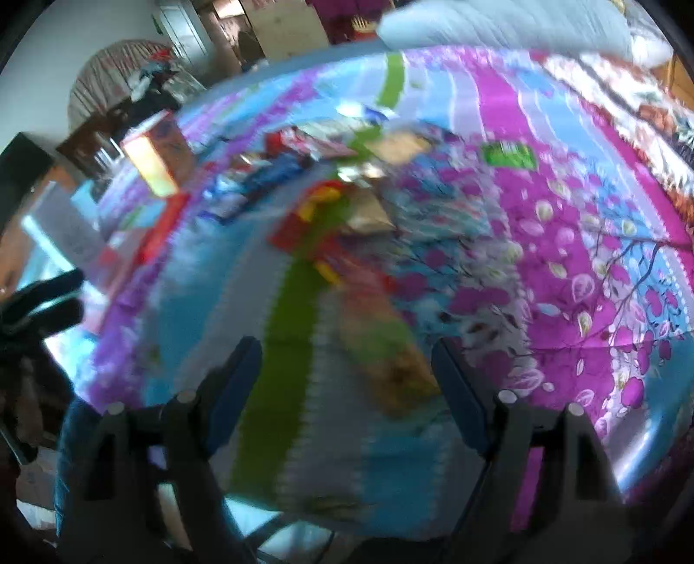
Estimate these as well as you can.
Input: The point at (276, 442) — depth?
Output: 140 mm
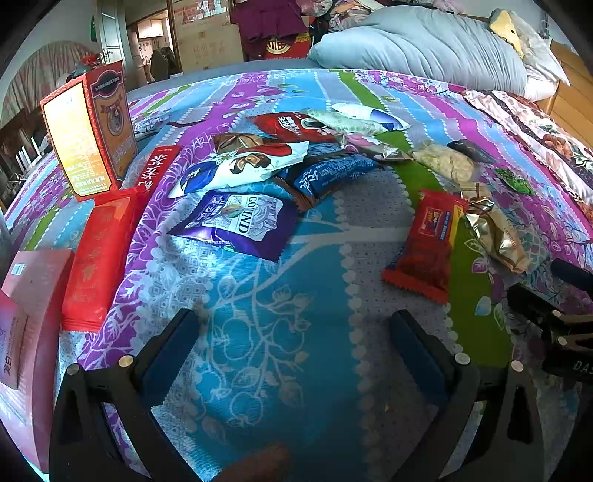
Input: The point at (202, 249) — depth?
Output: 130 mm
